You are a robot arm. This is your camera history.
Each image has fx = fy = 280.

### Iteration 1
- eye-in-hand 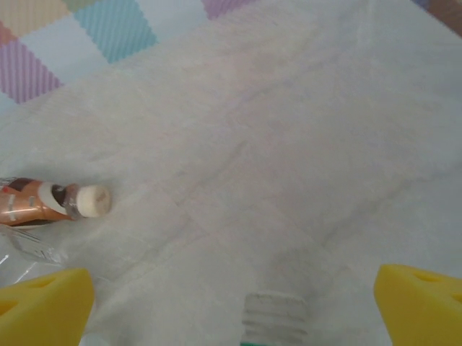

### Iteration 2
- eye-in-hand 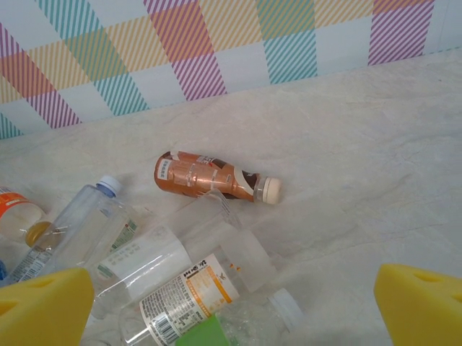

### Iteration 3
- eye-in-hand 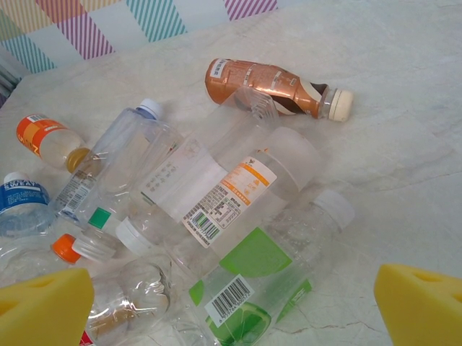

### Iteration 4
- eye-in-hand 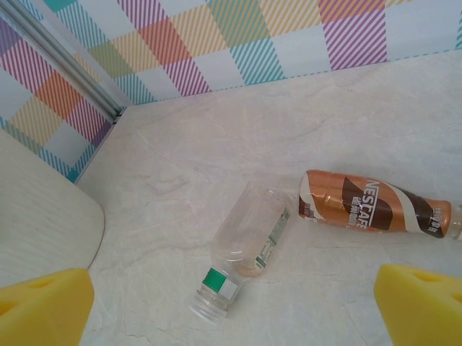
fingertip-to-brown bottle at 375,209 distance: 22.4 centimetres
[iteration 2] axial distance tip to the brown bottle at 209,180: 24.5 centimetres
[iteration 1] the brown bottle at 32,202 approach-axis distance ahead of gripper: 16.3 centimetres
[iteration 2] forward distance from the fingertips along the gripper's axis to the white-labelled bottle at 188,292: 11.6 centimetres
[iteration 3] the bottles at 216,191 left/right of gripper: left
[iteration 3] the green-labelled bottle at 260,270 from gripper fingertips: 11.0 centimetres
